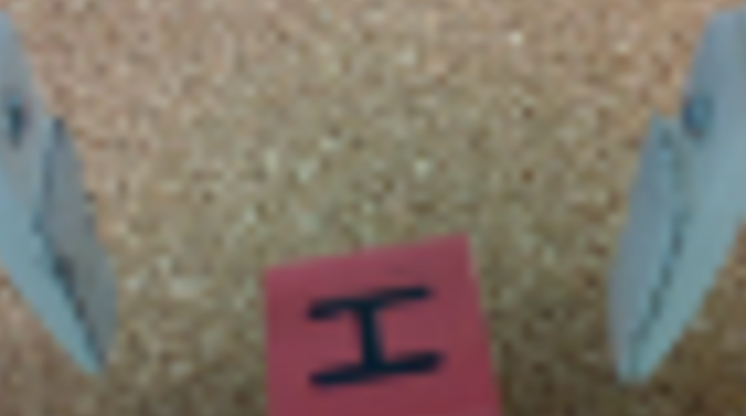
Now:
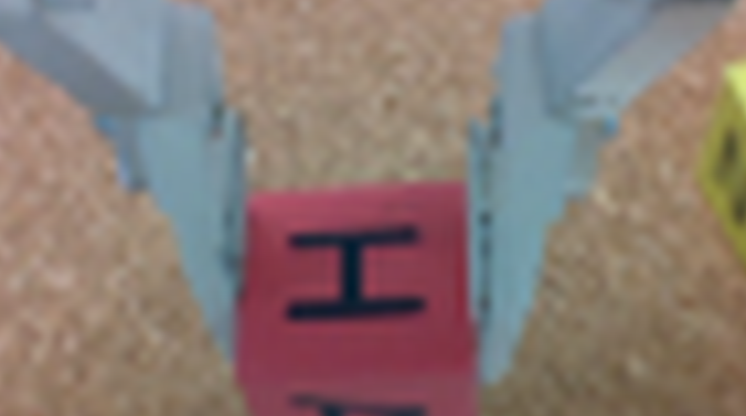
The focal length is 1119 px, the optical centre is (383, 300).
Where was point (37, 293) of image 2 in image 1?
[151, 294]
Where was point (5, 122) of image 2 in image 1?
[155, 86]
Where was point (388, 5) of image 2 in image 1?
out of view
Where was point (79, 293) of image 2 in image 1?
[197, 301]
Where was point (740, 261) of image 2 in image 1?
out of view
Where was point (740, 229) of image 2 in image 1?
out of view
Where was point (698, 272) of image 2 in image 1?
out of view
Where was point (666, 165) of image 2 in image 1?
out of view
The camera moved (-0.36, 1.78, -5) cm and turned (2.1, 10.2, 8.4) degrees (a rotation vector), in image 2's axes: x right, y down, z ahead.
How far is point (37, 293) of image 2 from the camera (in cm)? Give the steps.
In image 1: (151, 294)
Lens distortion: small
Corrected for the turn = (151, 294) rotated by (-2.1, -10.2, -8.4) degrees = (-62, 387)
Parallax in x = -62 - 37 = -99 px
Pixels from centre = -62 - 383 = -445 px
Depth = (focal length * move right - pixels from centre * move ahead) / parallax = (1119 * (-0.36) - (-445) * (-5)) / (-99) = (-402.84 - 2225) / (-99) = -2627.84 / (-99) = 26.5 cm
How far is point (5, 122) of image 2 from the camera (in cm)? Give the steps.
In image 1: (155, 86)
Lens distortion: small
Corrected for the turn = (155, 86) rotated by (-2.1, -10.2, -8.4) degrees = (-88, 170)
Parallax in x = -88 - 5 = -93 px
Pixels from centre = -88 - 383 = -471 px
Depth = (focal length * move right - pixels from centre * move ahead) / parallax = (1119 * (-0.36) - (-471) * (-5)) / (-93) = (-402.84 - 2355) / (-93) = -2757.84 / (-93) = 29.7 cm
